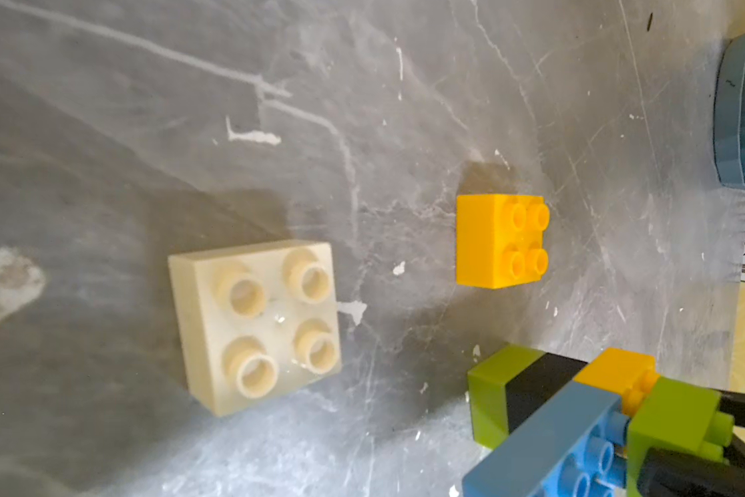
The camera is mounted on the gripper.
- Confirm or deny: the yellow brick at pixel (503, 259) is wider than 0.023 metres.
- Yep.
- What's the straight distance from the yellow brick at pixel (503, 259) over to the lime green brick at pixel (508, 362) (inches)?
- 2 inches
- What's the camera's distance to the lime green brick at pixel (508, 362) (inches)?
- Its depth is about 7 inches.
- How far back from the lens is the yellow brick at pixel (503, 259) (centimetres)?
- 16 centimetres, roughly.
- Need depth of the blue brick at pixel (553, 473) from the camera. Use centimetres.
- Approximately 12 centimetres.
